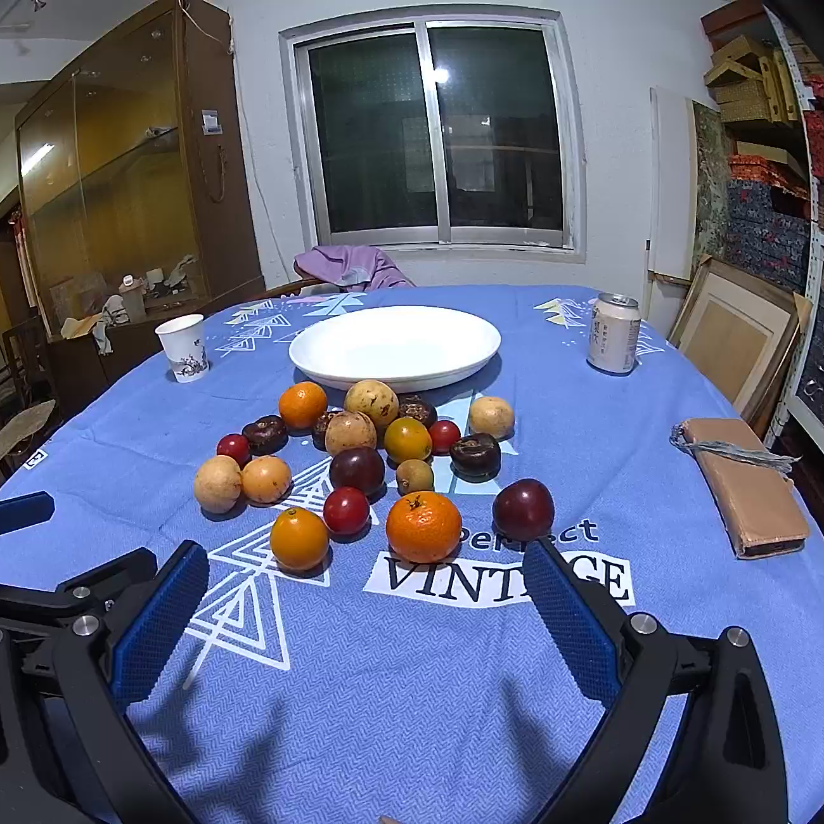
Question: In a photo editor, should I drag the orange @ x=423, y=521 right or left to bring it horizontally closer to the paper cup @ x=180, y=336?
(1) left
(2) right
Answer: (1)

Question: If the image were rotated a full 360 degrees, which side would the paper cup be on, left or right?
(1) right
(2) left
Answer: (2)

Question: A laser rangefinder at the camera fires one pulse that strikes both the orange @ x=423, y=521 and the paper cup. Does the reflection off the orange @ x=423, y=521 come back earlier?
(1) yes
(2) no
Answer: (1)

